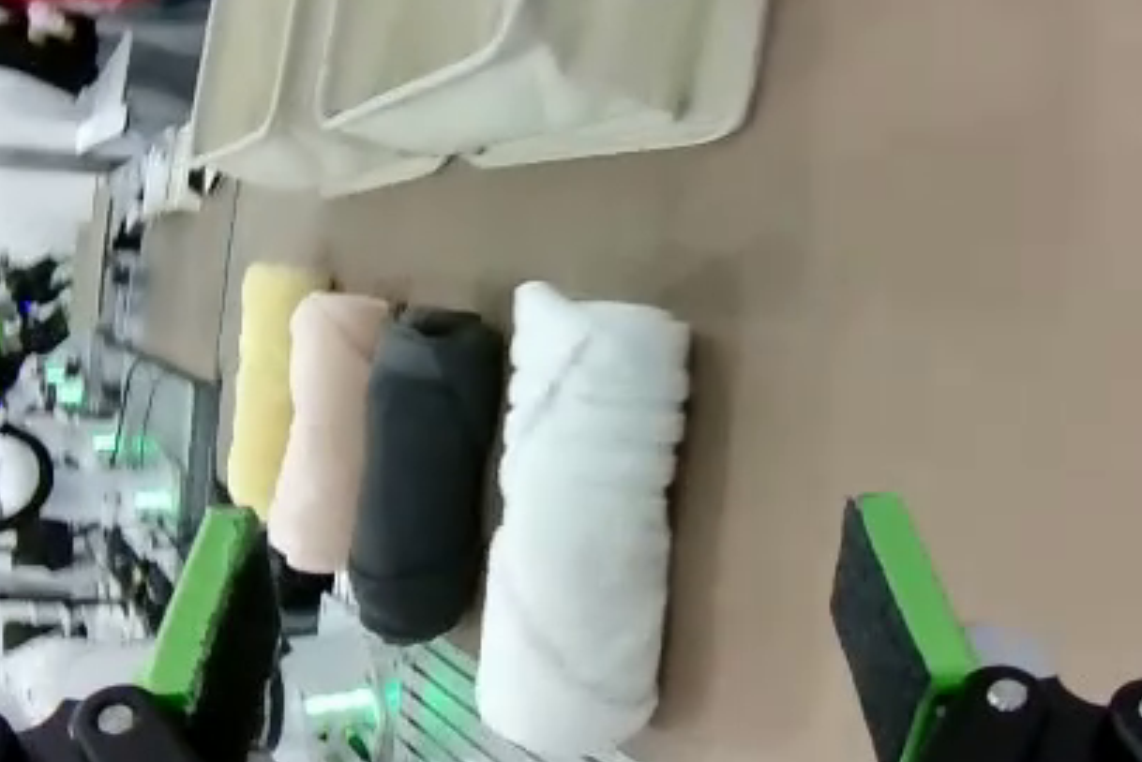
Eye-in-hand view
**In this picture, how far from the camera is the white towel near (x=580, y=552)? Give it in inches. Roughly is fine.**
17 inches

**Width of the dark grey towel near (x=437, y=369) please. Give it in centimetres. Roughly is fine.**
7 centimetres

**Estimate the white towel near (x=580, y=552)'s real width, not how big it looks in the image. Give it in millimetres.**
74 millimetres

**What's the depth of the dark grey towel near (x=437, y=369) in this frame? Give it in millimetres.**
585 millimetres

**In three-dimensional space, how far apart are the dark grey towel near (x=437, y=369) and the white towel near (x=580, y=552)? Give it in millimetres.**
183 millimetres

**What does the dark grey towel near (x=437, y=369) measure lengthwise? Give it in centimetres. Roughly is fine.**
20 centimetres

